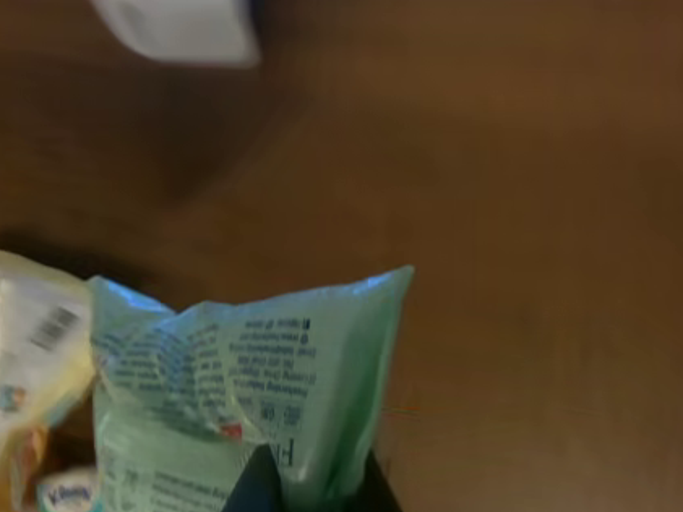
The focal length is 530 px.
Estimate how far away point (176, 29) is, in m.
0.335
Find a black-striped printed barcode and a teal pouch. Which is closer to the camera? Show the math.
Black-striped printed barcode: pixel (62, 318), depth ≈ 30.1 cm
Teal pouch: pixel (263, 379), depth ≈ 9.9 cm
Comparison: 9.9 < 30.1
Closer: teal pouch
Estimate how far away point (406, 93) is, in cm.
32.6
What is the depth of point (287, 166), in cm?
33.7
